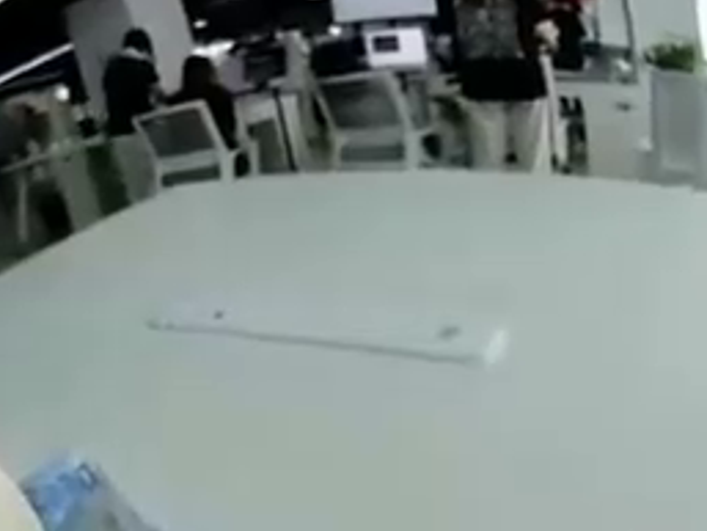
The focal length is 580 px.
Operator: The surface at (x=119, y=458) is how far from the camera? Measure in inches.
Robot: 12 in
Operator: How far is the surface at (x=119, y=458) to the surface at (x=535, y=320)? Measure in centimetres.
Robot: 31 cm
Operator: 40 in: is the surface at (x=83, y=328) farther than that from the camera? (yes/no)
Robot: No
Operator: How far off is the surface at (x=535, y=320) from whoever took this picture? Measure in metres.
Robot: 0.43 m
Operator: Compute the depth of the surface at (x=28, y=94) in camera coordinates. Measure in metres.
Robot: 4.50 m
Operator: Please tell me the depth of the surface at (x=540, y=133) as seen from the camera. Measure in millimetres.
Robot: 2531 mm
